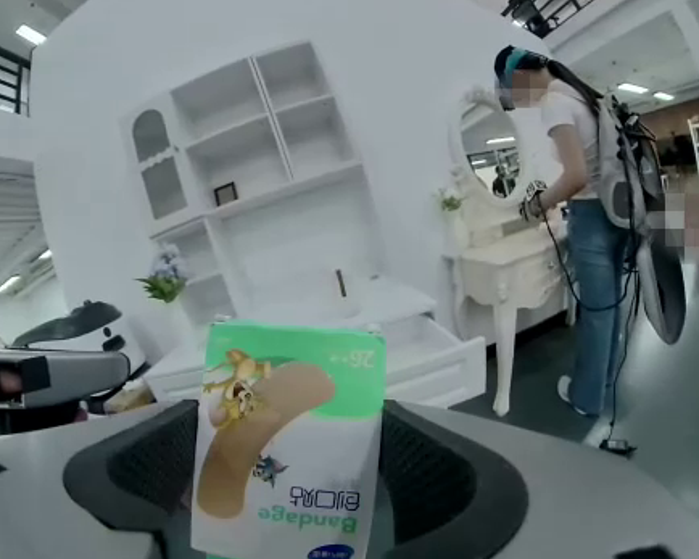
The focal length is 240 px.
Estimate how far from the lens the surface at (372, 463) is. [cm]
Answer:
8.0 centimetres.
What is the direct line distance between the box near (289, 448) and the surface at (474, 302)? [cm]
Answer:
153.3 centimetres.
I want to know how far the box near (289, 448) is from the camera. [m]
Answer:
0.075 metres.
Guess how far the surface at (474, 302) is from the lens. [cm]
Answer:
140.7 centimetres.
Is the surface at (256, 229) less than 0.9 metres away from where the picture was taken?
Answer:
No.
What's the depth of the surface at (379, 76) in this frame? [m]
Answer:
1.164 metres.
